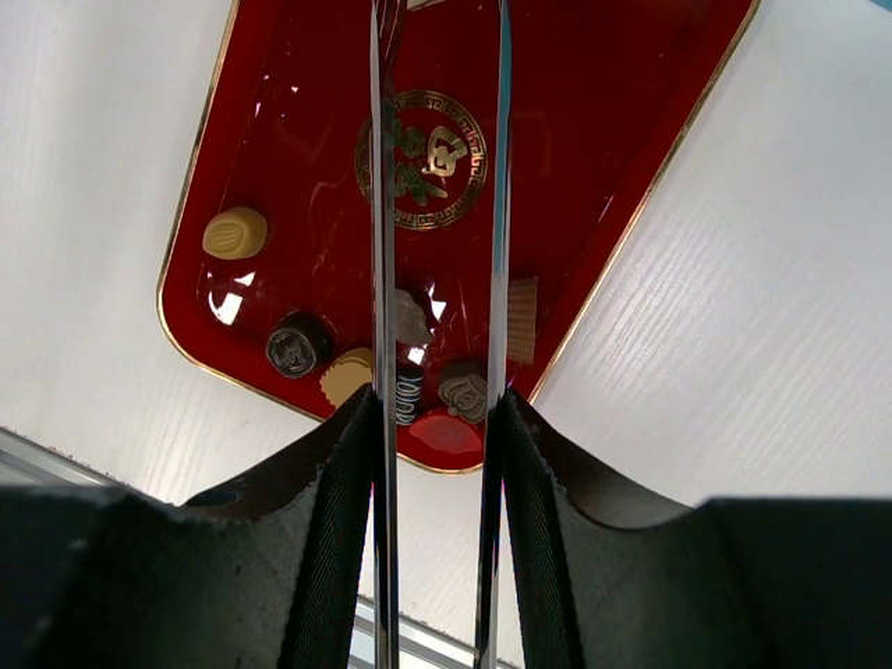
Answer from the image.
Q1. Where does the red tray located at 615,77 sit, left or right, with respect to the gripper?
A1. Right.

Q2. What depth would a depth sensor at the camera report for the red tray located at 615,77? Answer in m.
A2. ~0.206 m.

